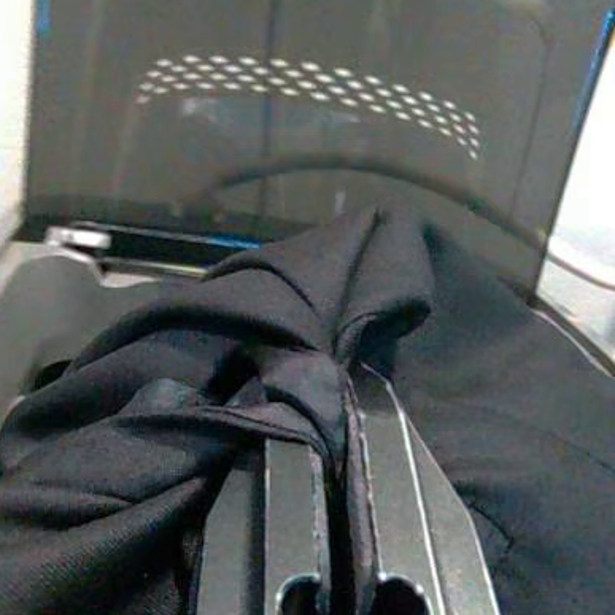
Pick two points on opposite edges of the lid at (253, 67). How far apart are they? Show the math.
Real span ≈ 41.8 cm
Edge pixels: (37, 38), (584, 112)
Span in pixels = √((584 − 37)² + (112 − 38)²) = 552 px
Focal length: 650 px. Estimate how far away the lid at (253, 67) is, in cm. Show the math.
Depth = focal length × real span / span in pixels = 650 × 41.8 / 552 = 49.2 cm
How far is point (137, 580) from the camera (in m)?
0.084
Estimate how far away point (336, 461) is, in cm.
8.3
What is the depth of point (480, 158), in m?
0.511
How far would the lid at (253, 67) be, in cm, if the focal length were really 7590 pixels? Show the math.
Depth = focal length × real span / span in pixels = 7590 × 41.8 / 552 = 574.8 cm
